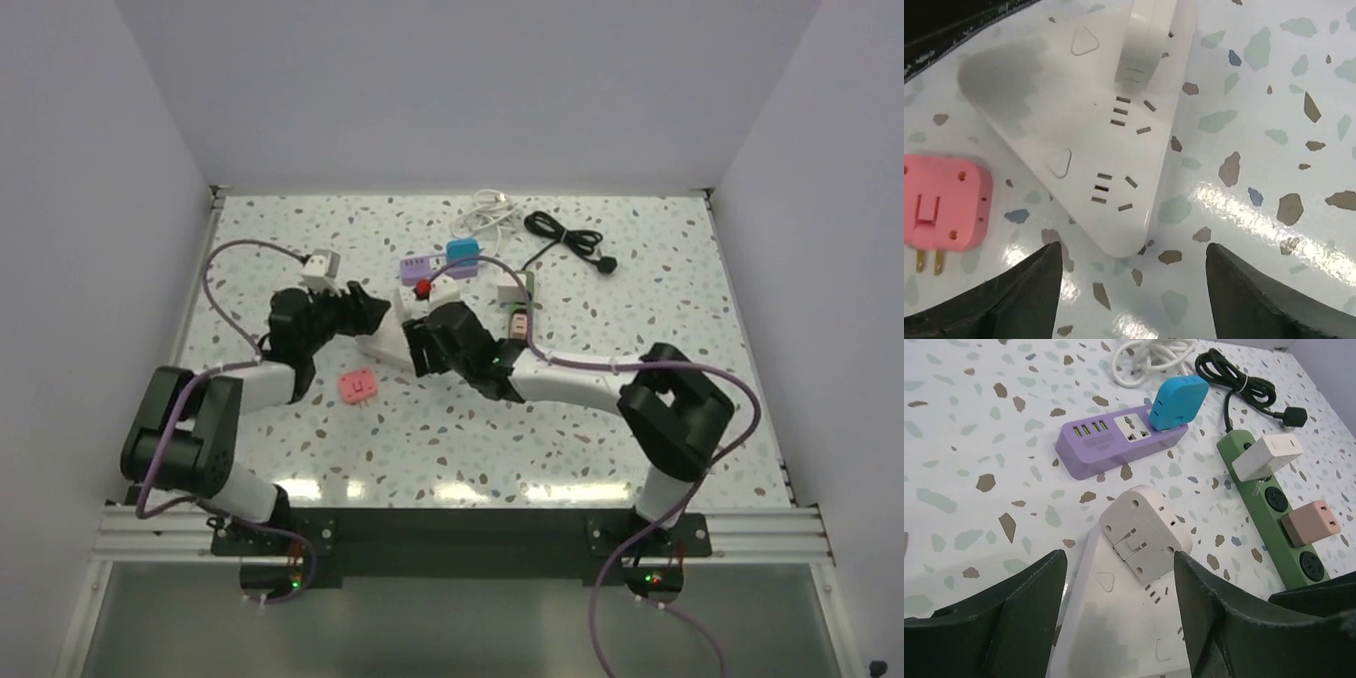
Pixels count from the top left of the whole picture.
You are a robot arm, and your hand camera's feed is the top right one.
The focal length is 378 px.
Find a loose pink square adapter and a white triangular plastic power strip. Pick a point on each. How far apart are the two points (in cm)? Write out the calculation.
Loose pink square adapter: at (930, 205), depth ≈ 22.6 cm
White triangular plastic power strip: at (1100, 192), depth ≈ 19.4 cm
Difference in the image plane ≈ 10.6 cm
Depth difference = 22.6 − 19.4 = 3.2 cm
Distance = √(difference in the image plane² + depth difference²) = √(10.6² + 3.2²) = 11.1 cm
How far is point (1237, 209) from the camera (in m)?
0.219
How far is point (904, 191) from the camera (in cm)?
22.9
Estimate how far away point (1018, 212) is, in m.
0.236
